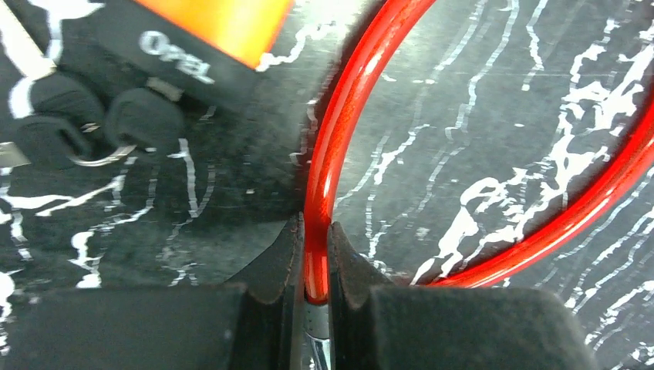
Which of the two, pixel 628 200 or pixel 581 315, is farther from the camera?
pixel 581 315

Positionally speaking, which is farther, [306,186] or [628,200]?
[628,200]

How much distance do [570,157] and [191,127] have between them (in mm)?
186

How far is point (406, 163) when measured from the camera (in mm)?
154

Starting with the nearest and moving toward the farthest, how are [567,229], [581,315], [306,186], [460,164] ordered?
[306,186], [460,164], [567,229], [581,315]

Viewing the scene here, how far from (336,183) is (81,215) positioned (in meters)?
0.105

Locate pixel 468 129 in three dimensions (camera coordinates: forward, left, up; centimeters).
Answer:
(15.2, -6.8, 2.7)

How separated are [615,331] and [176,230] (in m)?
0.347

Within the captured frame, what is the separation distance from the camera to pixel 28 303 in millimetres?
149

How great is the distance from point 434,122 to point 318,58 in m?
0.059

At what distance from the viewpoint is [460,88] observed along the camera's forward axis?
142 millimetres

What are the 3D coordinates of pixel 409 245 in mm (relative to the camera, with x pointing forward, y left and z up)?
(179, -48, -31)

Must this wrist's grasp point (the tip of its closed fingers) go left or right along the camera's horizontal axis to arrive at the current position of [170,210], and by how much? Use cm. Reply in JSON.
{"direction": "left", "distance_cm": 6.1}

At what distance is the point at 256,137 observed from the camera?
0.134 metres

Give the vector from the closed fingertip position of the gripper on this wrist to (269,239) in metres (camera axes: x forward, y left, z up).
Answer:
(0.009, 0.022, -0.007)

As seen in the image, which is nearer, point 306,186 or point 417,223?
point 306,186

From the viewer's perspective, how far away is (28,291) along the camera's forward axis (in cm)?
14.6

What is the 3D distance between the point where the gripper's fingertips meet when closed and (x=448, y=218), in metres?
0.074

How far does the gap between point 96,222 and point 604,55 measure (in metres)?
0.233

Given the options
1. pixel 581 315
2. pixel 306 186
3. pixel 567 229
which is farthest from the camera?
pixel 581 315

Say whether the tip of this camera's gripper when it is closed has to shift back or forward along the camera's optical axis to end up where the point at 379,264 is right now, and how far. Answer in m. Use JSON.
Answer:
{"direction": "forward", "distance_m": 0.032}

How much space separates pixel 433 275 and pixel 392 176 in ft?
0.250

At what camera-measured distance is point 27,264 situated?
13.9cm

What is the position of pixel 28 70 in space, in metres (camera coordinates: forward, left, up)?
(0.106, 0.094, 0.038)

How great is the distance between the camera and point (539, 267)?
0.212 m

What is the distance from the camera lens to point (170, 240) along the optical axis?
148 millimetres

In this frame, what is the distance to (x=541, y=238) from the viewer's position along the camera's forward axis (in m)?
0.192
